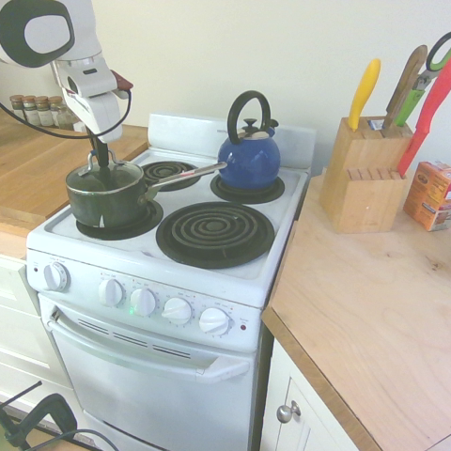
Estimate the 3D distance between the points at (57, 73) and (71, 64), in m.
0.034
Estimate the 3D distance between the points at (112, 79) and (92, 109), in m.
0.057
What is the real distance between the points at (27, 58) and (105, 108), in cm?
12.5
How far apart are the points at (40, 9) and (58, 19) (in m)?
0.027
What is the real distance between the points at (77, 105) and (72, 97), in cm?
2.1
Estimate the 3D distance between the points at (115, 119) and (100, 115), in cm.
2.6
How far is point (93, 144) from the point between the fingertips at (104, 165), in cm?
5.5
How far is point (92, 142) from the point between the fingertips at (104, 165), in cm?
5.7
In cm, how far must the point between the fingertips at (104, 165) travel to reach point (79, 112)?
11.8
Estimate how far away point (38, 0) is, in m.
0.478
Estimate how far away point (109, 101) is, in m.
0.584
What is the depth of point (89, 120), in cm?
62.8
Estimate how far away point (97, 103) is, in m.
0.575
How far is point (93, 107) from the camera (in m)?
0.573
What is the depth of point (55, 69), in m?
0.583
